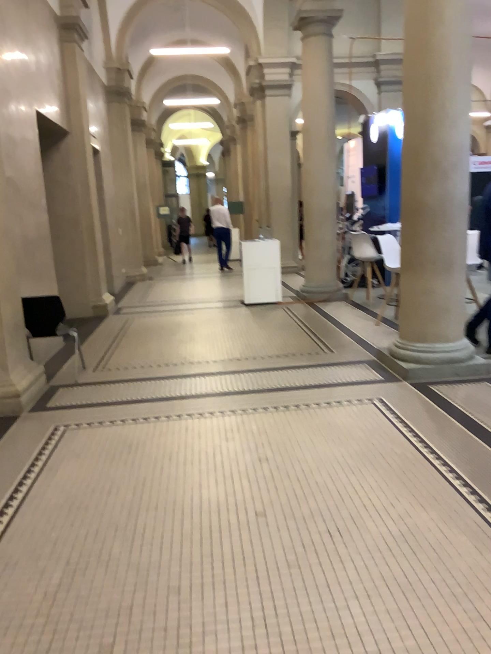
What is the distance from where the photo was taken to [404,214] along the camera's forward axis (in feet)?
14.7

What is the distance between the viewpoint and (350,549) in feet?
7.71

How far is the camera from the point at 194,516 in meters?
2.67

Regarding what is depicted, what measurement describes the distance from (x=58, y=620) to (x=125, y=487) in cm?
98

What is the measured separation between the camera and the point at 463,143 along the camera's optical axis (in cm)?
426

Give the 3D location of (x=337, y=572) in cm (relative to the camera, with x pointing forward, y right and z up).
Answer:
(220, 38, -102)

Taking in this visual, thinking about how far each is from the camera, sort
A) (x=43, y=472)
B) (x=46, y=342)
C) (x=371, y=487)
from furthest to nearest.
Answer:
1. (x=46, y=342)
2. (x=43, y=472)
3. (x=371, y=487)

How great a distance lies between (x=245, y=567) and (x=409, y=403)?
2.17 meters

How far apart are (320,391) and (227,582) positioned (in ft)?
7.84

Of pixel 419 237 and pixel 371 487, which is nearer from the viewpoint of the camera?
pixel 371 487

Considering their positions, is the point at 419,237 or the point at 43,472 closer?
the point at 43,472

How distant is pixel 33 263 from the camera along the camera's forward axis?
4750 millimetres

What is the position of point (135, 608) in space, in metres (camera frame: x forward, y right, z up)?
(2.06, -0.41, -1.09)

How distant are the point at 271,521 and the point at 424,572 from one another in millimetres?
729

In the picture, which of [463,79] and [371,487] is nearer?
[371,487]

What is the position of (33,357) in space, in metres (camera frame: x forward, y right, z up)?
(4.62, -1.79, -0.32)

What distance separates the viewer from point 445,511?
259cm

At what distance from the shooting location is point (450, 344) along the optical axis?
14.9 ft

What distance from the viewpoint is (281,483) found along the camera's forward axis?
9.71 feet

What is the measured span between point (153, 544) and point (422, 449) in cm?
169

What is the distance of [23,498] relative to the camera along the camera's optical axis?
2939 mm

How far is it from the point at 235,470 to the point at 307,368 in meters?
1.92

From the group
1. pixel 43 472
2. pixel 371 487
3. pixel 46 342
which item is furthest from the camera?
pixel 46 342
